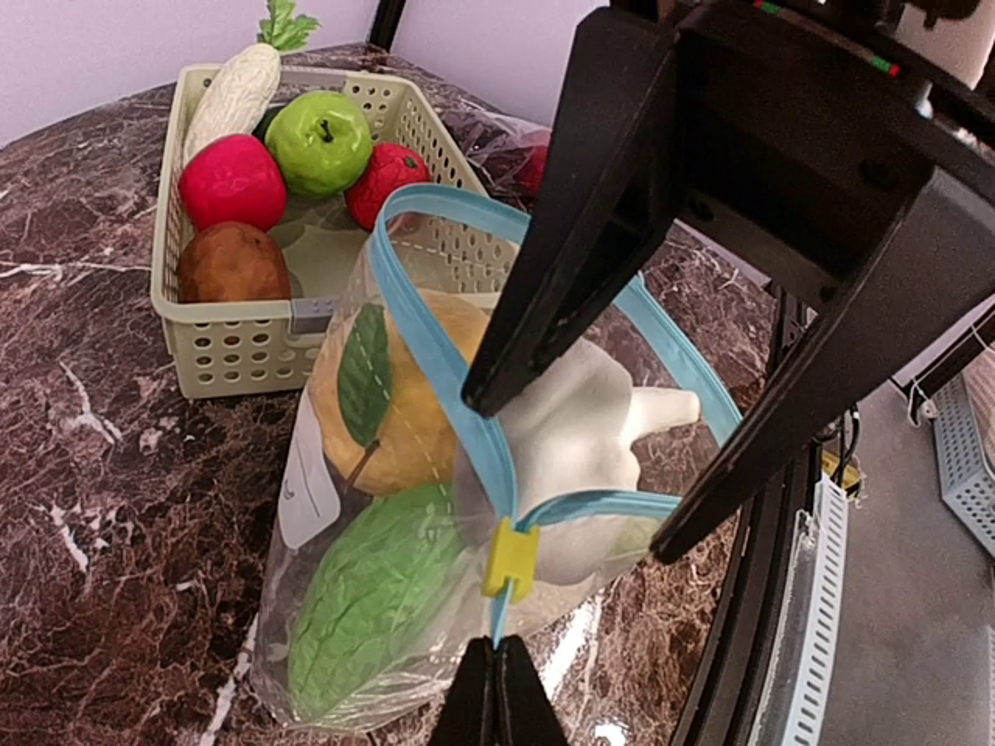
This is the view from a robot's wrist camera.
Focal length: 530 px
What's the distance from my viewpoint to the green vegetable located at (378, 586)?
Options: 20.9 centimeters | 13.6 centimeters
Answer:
13.6 centimeters
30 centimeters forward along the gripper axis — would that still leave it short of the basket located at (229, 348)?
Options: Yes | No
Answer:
No
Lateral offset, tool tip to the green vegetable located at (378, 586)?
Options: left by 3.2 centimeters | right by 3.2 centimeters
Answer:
left by 3.2 centimeters
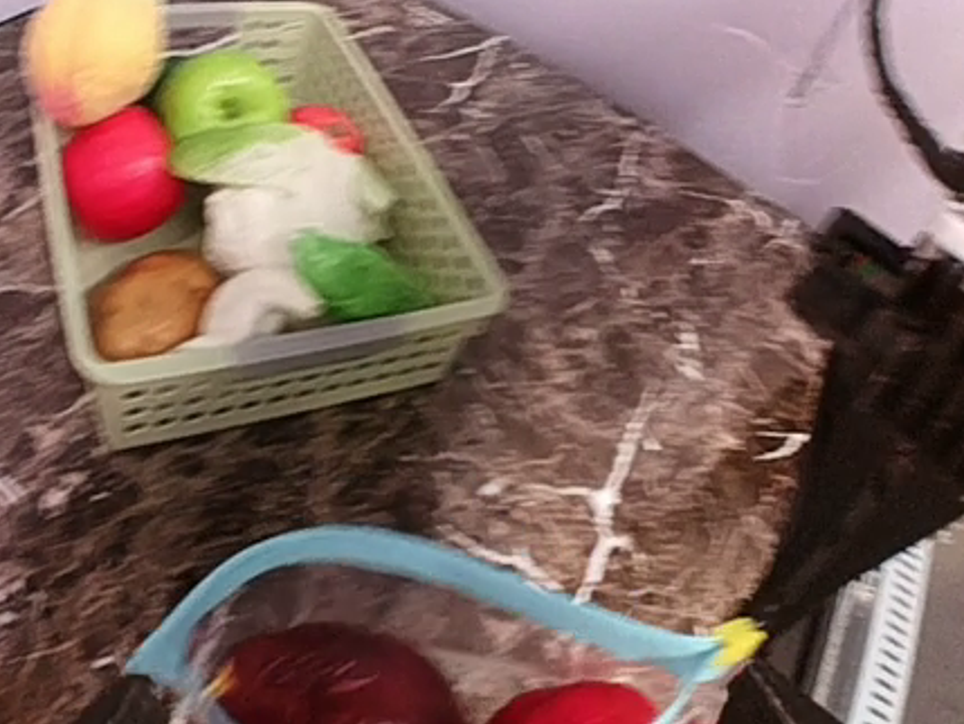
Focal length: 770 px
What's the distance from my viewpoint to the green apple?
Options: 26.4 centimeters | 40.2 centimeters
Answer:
40.2 centimeters
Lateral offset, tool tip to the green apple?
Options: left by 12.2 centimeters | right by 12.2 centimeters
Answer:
left by 12.2 centimeters
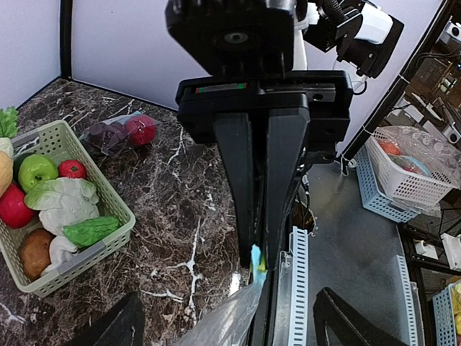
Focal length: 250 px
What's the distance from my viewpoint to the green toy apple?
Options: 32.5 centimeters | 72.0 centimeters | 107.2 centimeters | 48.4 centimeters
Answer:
32.5 centimeters
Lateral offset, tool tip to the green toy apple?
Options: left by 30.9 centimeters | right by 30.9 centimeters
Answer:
left by 30.9 centimeters
